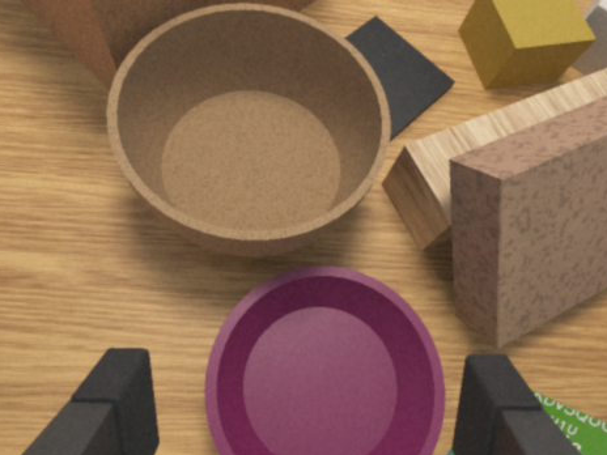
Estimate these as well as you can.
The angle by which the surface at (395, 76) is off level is 0 degrees.
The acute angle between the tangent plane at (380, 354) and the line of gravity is 89 degrees.
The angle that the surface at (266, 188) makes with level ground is 0 degrees.
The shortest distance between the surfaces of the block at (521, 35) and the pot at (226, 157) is 86 mm.
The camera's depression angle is 67 degrees.
